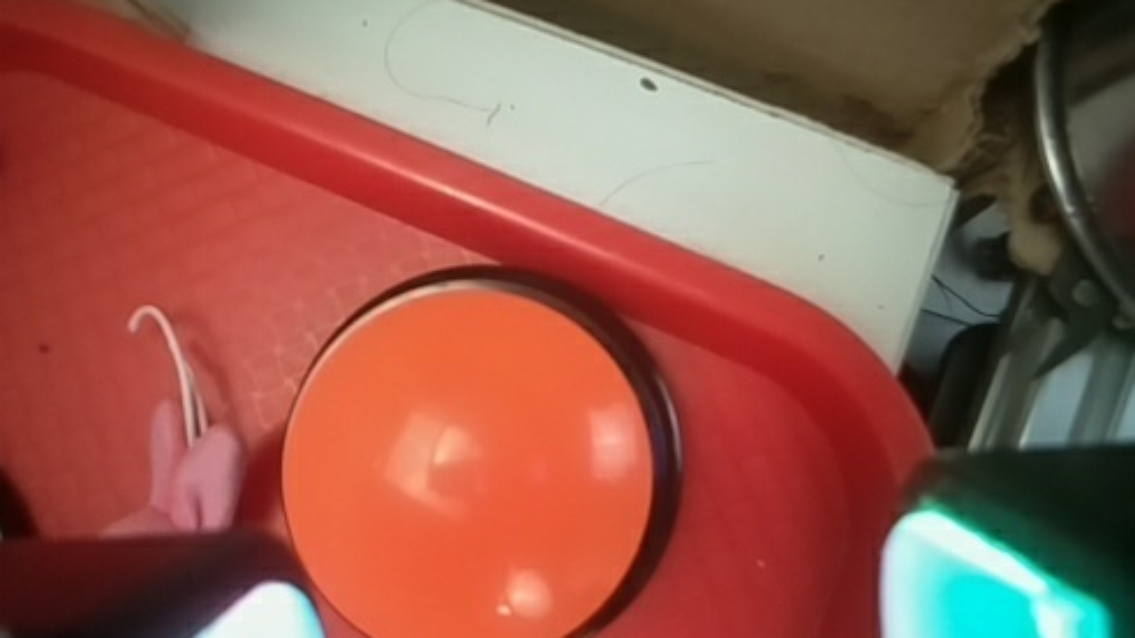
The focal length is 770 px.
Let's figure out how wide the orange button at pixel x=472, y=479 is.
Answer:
0.074m
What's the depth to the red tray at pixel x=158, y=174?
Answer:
0.189m
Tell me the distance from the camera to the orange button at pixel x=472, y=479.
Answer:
0.147m
